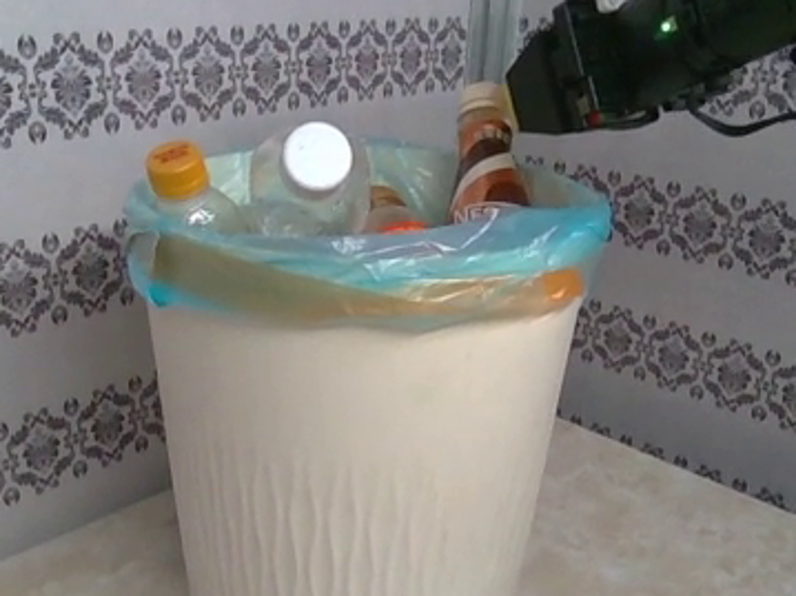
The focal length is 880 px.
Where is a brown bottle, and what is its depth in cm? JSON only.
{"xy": [491, 185], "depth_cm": 48.6}
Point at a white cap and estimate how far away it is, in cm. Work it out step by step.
Pixel: (318, 156)
Edge pixels: (318, 122), (318, 193)
Apparent size = 193 - 122 = 71 px
True size ~ 3.3 cm
Distance from the camera = focal length * true size / apparent size = 880 * 3.3 / 71 = 40.9 cm
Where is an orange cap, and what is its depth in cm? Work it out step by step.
Pixel: (174, 162)
Edge pixels: (149, 179), (202, 162)
Apparent size = sqrt((202 - 149)**2 + (179 - 162)**2) = 56 px
True size ~ 2.8 cm
Distance from the camera = focal length * true size / apparent size = 880 * 2.8 / 56 = 44.0 cm
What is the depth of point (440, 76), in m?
0.869
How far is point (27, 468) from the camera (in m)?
0.675
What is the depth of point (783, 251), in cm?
74.8
